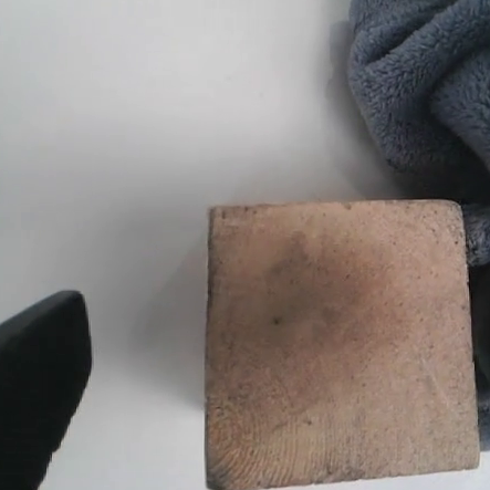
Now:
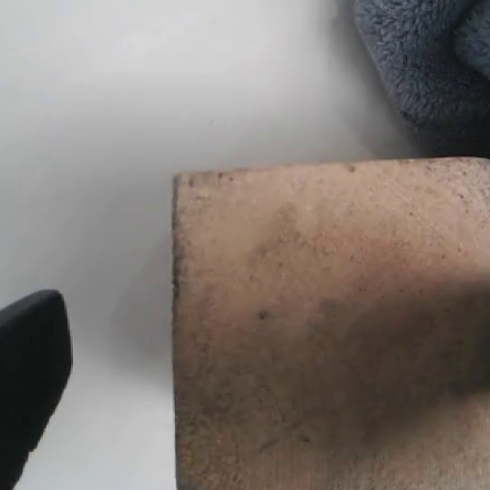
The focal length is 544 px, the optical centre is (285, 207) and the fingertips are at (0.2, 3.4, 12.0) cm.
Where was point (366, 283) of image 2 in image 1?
[358, 297]
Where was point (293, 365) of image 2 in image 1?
[300, 362]
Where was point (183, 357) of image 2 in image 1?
[213, 353]
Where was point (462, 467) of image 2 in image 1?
[432, 447]
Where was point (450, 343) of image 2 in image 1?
[423, 346]
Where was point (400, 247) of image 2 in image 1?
[386, 269]
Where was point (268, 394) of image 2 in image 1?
[280, 384]
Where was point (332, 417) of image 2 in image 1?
[329, 404]
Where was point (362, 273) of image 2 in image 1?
[355, 289]
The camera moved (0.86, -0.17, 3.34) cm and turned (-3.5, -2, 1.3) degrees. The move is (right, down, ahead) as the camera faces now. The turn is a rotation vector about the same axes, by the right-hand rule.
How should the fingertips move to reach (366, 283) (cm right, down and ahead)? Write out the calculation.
Same point in image 1: (358, 297)
Lens distortion: small
Corrected for the turn = (358, 297) rotated by (3.5, 2, -1.3) degrees = (378, 262)
Shift in y = 262 - 283 = -21 px
Pixels from centre = 262 - 207 = 55 px
Depth = (focal length × move down - pixels from centre × move ahead) / shift = (544 × (-0.17) - 55 × 3.34) / (-21) = (-92.48 - 183.7) / (-21) = -276.18 / (-21) = 13.2 cm
Right of the camera = (x - centre x) × depth / focal length = (366 - 285) × 13.2 / 544 = 2.0 cm
Down from the camera = (y - centre y) × depth / focal length = (283 - 207) × 13.2 / 544 = 1.8 cm
From the fingertips = (right, down, depth) - fingertips = (2.0, 1.8, 13.2) - (0.2, 3.4, 12.0) = (1.8, -1.6, 1.2) cm
Between the fingers? no
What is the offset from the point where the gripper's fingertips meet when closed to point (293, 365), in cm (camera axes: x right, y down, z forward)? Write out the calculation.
Same point in image 1: (300, 362)
Lens distortion: small
Corrected for the turn = (300, 362) rotated by (3.5, 2, -1.3) degrees = (322, 326)
Shift in y = 326 - 365 = -39 px
Pixels from centre = 326 - 207 = 119 px
Depth = (focal length × move down - pixels from centre × move ahead) / shift = (544 × (-0.17) - 119 × 3.34) / (-39) = (-92.48 - 397.46) / (-39) = -489.94 / (-39) = 12.6 cm
Right of the camera = (x - centre x) × depth / focal length = (293 - 285) × 12.6 / 544 = 0.2 cm
Down from the camera = (y - centre y) × depth / focal length = (365 - 207) × 12.6 / 544 = 3.7 cm
From the fingertips = (right, down, depth) - fingertips = (0.2, 3.7, 12.6) - (0.2, 3.4, 12.0) = (0.0, 0.3, 0.6) cm
Between the fingers? yes
